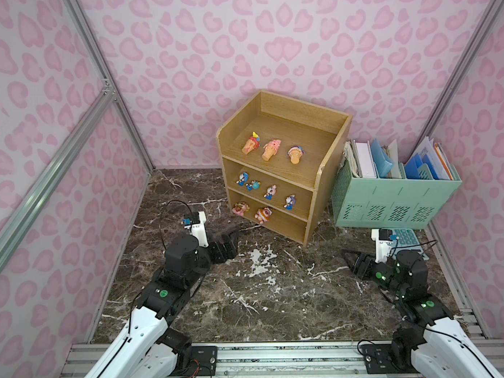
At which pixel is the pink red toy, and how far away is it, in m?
(263, 215), 0.999 m
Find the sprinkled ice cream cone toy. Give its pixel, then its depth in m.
(253, 142), 0.813 m
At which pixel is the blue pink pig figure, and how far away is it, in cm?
(271, 190), 89.2 cm
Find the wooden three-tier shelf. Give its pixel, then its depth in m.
(279, 152), 0.808 m
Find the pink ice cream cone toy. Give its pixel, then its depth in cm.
(271, 148), 79.0 cm
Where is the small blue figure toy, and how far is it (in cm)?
(244, 176), 93.2 cm
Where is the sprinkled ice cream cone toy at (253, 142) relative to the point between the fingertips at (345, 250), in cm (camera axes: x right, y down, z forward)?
-27.5, -32.5, 0.4
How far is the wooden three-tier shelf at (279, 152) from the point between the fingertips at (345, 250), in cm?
35.5
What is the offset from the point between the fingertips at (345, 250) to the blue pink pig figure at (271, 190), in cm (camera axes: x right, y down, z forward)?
-22.0, -18.0, 8.3
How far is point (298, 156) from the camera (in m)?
0.772
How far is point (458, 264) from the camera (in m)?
0.974
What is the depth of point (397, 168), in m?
0.877
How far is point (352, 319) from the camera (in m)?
0.822
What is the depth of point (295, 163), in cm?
77.9
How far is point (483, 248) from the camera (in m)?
0.866
